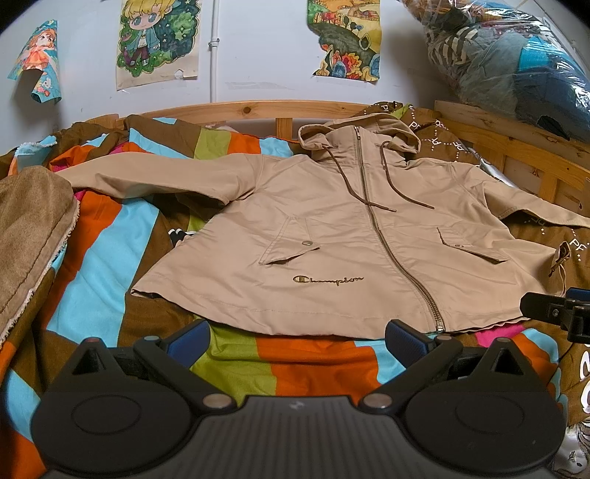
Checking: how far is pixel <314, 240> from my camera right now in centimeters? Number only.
39.3
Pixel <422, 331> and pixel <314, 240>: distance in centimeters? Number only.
21.1
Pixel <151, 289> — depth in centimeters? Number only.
23.4
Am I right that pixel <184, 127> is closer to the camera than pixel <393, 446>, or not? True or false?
false
